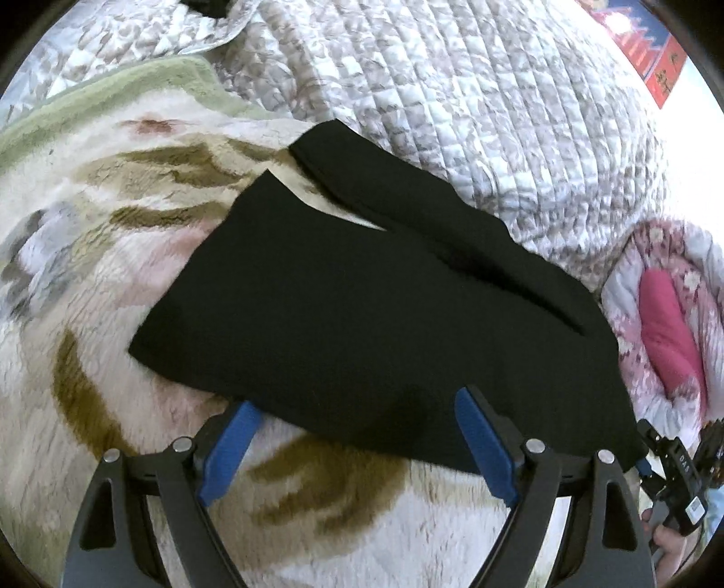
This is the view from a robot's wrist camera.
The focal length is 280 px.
Between the spot at (129, 252) and the spot at (358, 144), the one more in the foreground is the spot at (129, 252).
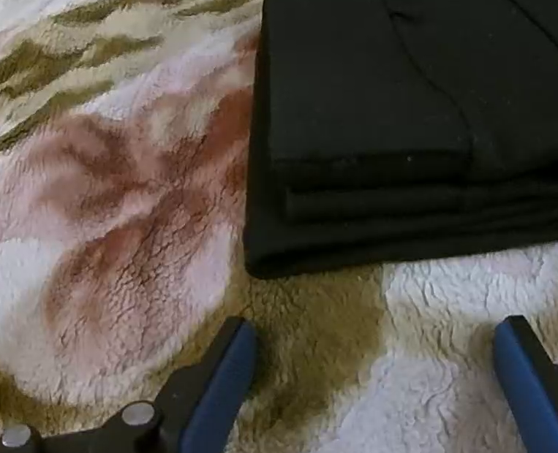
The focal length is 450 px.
Between the spot at (115, 135) and the spot at (227, 367), the one more in the foreground is the spot at (227, 367).
